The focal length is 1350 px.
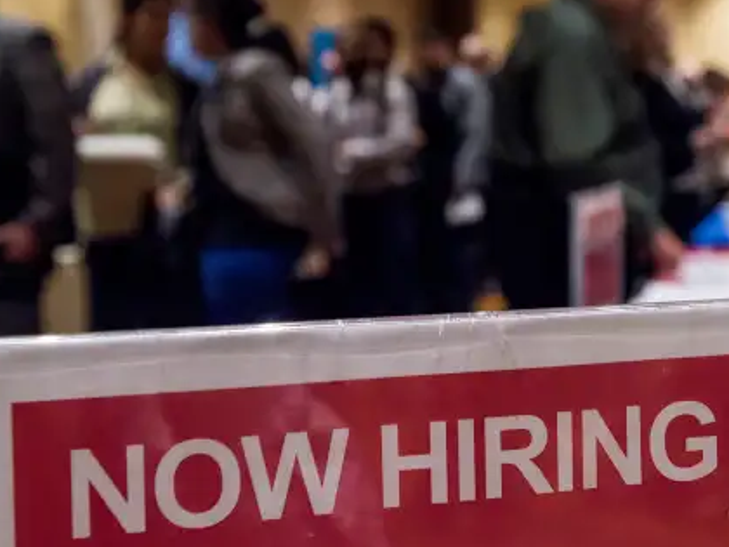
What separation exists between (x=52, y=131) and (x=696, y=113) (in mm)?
2341

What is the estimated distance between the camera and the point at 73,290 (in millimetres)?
4468

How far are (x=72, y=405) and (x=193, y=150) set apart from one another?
7.83 feet

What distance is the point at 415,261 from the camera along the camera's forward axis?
17.7 ft

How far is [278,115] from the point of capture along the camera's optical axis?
286 centimetres

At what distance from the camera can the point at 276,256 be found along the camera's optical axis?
2949 mm

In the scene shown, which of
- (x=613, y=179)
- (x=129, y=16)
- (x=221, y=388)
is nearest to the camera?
(x=221, y=388)

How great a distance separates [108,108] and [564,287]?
1.37 metres

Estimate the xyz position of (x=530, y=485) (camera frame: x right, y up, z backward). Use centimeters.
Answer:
(7, -10, -61)

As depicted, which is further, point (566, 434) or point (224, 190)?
point (224, 190)

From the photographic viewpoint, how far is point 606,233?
1.77 metres

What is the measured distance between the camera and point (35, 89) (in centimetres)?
267

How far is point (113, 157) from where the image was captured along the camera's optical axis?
3364 mm

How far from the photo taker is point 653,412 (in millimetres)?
621

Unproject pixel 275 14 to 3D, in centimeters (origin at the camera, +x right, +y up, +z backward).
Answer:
(-46, 134, -703)

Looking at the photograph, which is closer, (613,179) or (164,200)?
(613,179)

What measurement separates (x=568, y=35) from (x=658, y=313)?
1.98 meters

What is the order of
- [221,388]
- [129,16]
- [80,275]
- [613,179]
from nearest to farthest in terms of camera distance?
1. [221,388]
2. [613,179]
3. [129,16]
4. [80,275]

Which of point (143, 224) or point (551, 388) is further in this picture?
point (143, 224)

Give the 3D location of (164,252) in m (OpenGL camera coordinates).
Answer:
(-0.50, 0.05, -3.41)

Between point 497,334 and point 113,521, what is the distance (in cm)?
18

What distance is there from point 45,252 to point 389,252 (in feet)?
7.97

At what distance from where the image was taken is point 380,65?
529cm
